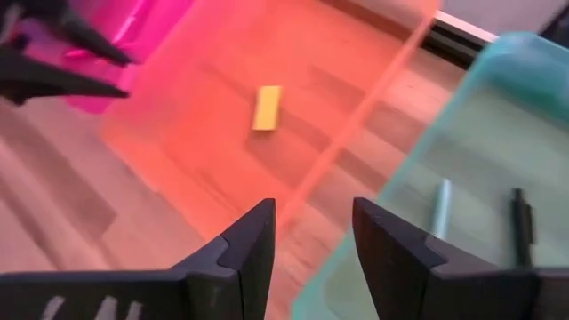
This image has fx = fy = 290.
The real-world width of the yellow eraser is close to 0.023 m.
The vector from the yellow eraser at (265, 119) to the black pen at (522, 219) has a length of 0.231 m.
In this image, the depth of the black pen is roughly 0.221 m.
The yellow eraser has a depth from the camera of 0.285 m.
